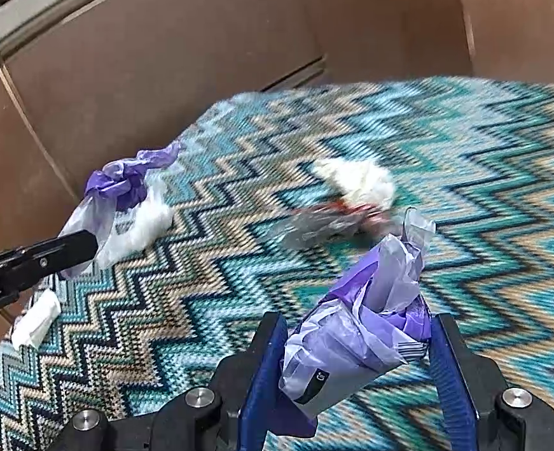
Of the surface at (x=473, y=35) and the crumpled purple wrapper at pixel (x=362, y=329), nearest the camera position is the crumpled purple wrapper at pixel (x=362, y=329).
From the camera's viewpoint, the farther of the surface at (x=342, y=46) and the white wad at pixel (x=359, y=179) is the surface at (x=342, y=46).
Of the pair the surface at (x=230, y=212) and the surface at (x=317, y=386), the one farther out is the surface at (x=230, y=212).
